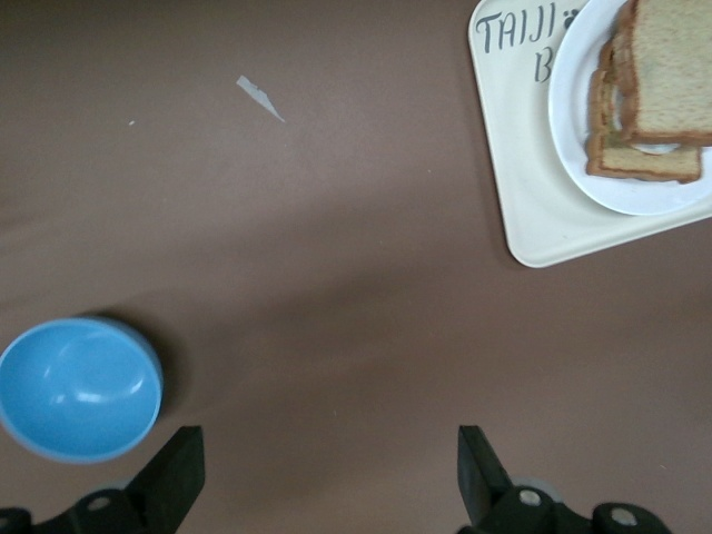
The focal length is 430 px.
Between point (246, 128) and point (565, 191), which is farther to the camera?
point (565, 191)

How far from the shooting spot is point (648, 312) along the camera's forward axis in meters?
0.48

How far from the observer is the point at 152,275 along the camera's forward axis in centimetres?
41.5

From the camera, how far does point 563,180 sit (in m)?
0.45

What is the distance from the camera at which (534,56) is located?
0.42m

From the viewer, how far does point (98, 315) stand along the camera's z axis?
0.42 m

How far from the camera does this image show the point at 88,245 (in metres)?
0.40

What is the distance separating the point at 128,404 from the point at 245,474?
0.14 metres

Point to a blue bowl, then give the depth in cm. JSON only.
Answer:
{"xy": [79, 391], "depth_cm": 41.4}

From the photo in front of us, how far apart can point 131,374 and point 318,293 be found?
0.20 meters

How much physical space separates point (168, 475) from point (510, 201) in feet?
1.32

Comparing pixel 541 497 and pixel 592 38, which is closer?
pixel 541 497

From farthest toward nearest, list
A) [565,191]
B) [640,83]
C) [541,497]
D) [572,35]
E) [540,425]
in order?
[540,425] → [565,191] → [572,35] → [640,83] → [541,497]

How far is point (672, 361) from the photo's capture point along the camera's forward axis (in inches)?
19.63

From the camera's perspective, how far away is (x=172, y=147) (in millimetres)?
395

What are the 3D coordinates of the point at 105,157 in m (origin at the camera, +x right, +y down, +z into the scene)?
(-0.232, -0.105, 0.390)

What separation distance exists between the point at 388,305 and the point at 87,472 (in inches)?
14.20

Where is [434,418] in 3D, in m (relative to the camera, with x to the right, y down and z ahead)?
(0.084, 0.164, 0.481)
